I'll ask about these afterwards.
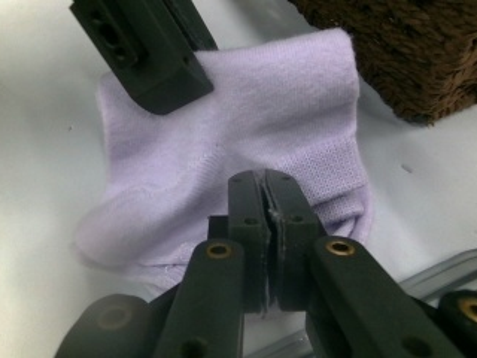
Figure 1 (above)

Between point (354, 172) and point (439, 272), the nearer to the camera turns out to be point (354, 172).
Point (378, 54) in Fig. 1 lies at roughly one hundred thirty-nine millimetres from the camera.
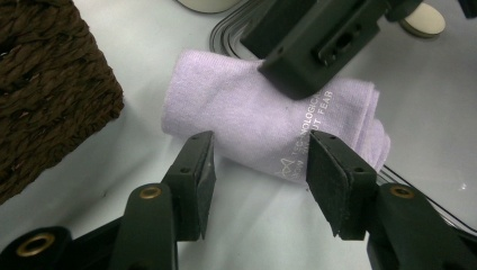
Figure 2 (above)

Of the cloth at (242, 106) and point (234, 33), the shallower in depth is the cloth at (242, 106).
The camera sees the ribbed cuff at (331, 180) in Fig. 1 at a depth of ninety millimetres.
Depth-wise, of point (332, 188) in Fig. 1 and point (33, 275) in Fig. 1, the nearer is point (332, 188) in Fig. 1.
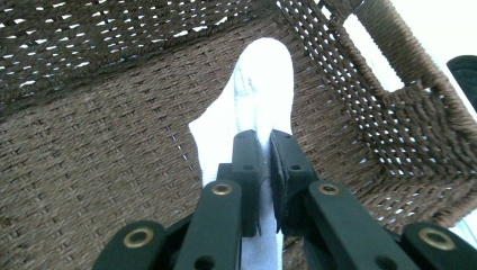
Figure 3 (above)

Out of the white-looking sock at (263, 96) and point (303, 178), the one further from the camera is the white-looking sock at (263, 96).
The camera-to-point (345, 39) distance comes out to two hundred thirty-nine millimetres.
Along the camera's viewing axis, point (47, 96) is two hundred thirty-six millimetres out.
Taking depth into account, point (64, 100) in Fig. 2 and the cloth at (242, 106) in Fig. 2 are sixty-nine millimetres apart.
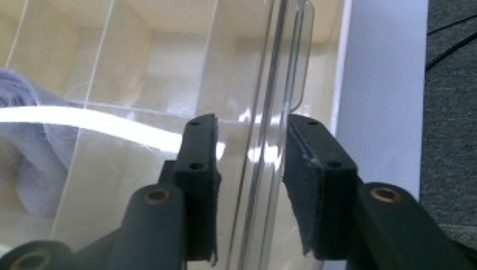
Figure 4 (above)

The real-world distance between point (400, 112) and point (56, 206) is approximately one hundred ninety-three millimetres.
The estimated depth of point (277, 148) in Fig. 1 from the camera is ninety-two millimetres.
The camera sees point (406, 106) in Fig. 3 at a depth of two hundred fourteen millimetres.
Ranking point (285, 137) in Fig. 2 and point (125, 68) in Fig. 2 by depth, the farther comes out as point (125, 68) in Fig. 2.
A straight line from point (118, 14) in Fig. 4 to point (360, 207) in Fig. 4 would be one hundred fifty-nine millimetres long.
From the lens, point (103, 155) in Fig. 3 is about two hundred thirty-five millimetres away.
